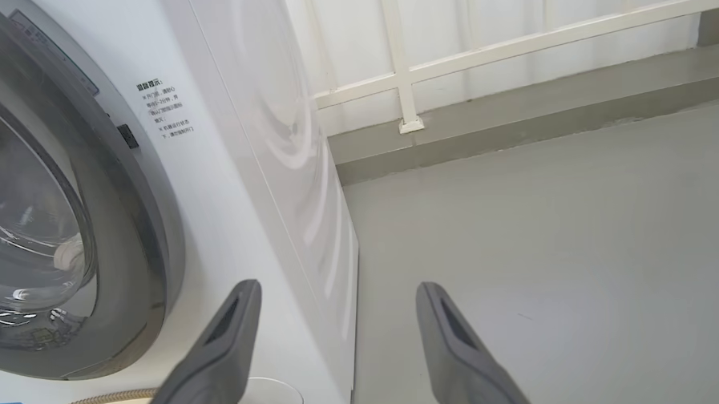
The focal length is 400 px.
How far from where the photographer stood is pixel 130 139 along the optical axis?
32.5 centimetres

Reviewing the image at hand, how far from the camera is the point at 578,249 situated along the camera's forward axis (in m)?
0.698

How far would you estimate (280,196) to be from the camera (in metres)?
0.422

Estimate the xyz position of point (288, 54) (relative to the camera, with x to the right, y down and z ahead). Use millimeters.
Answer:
(-102, -210, 561)

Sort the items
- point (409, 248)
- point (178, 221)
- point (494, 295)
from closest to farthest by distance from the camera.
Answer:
point (178, 221)
point (494, 295)
point (409, 248)

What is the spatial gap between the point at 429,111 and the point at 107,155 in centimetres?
105.4

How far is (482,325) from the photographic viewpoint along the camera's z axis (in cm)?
60.9

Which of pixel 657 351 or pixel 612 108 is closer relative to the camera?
pixel 657 351

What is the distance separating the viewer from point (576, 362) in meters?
0.517

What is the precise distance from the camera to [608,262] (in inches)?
25.78

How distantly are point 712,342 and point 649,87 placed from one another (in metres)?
0.727

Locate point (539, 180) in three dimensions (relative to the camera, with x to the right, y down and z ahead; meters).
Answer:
(0.403, -0.047, 0.917)

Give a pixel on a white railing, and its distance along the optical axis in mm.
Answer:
[537,42], 1040 mm

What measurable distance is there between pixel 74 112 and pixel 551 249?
72.3 centimetres

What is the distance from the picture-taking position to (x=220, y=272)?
0.385 metres

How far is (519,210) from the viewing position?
0.841 meters

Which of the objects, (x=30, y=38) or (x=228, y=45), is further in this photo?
(x=228, y=45)

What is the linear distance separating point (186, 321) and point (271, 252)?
0.149 meters
